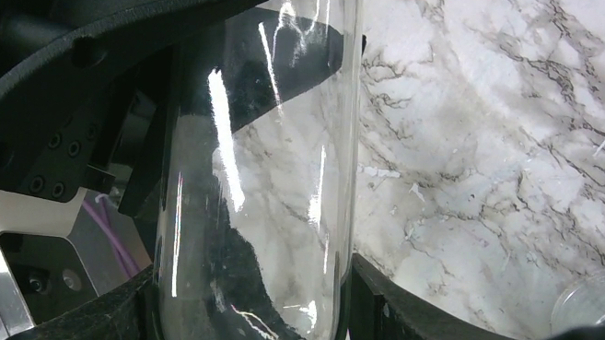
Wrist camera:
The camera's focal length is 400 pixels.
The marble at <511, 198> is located 24.3 cm from the end effector's fingertips.
